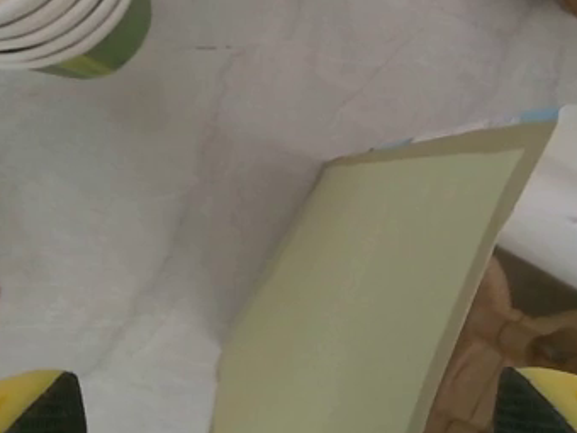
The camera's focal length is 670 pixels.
<question>depth from camera for point <260, 7>
Measure in cm.</question>
<answer>about 33.8 cm</answer>
<question>Can you estimate how far point <140, 281> is from point <99, 272>? Measure in cm.</question>
<answer>about 2.1 cm</answer>
<question>Report the depth value at point <367, 63>. Measure in cm.</question>
<answer>about 34.2 cm</answer>
<question>Estimate the distance from the camera to point <87, 389>. Measure in cm.</question>
<answer>about 34.4 cm</answer>
<question>depth of point <364, 56>
Measure in cm.</question>
<answer>about 34.2 cm</answer>
